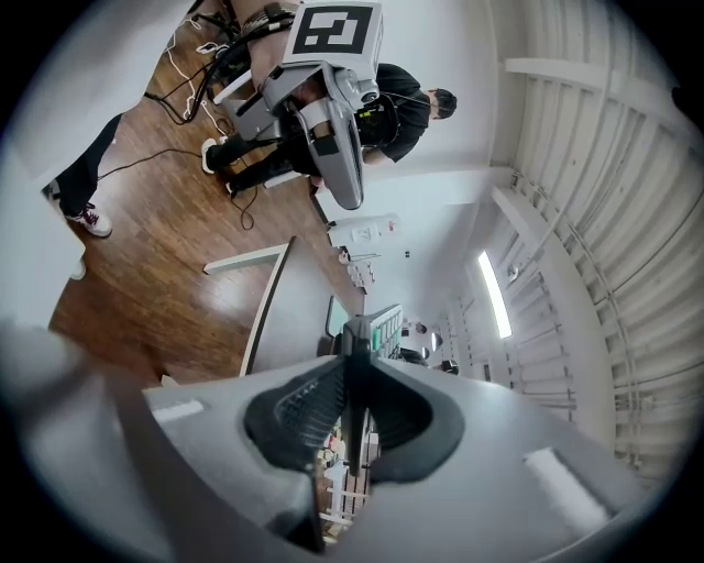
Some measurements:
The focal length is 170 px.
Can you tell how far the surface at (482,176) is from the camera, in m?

It's about 1.607 m away.

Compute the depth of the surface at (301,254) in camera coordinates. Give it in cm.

The camera is 70.0 cm from the surface at (301,254).

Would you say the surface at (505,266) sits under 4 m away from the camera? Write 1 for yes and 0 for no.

1

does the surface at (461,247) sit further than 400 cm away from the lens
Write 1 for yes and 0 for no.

0

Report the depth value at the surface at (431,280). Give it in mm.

It's 3892 mm away.

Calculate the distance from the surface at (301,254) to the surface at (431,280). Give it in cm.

Estimated: 382.8 cm.

